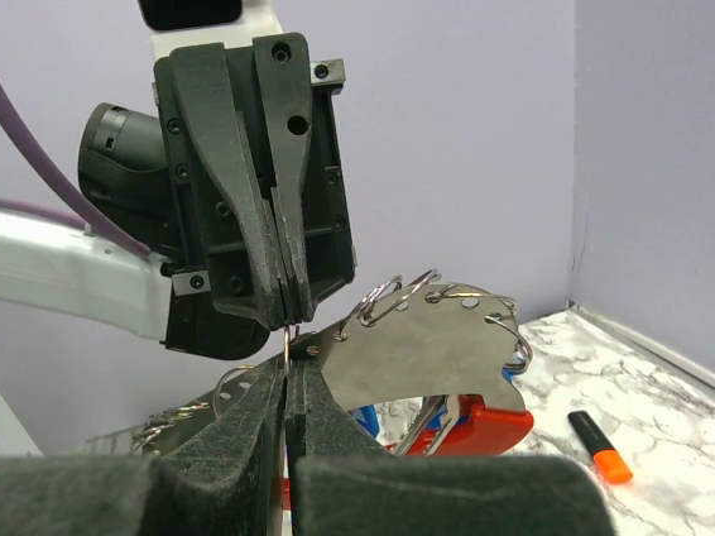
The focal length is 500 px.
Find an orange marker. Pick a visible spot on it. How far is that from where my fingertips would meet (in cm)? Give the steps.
Where the fingertips would meet: pixel (290, 366), depth ≈ 14.9 cm
Orange marker: pixel (599, 448), depth ≈ 55.0 cm
Forward = object depth - fingertip depth = 55.0 - 14.9 = 40.1 cm
Right of the fingertips ≈ 32.7 cm
Down from the fingertips ≈ 14.1 cm
Total distance = √(forward² + right² + down²) = √(40.1² + 32.7² + 14.1²) = 53.6 cm
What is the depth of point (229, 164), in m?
0.169
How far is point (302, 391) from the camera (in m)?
0.112
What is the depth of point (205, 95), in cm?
17.9
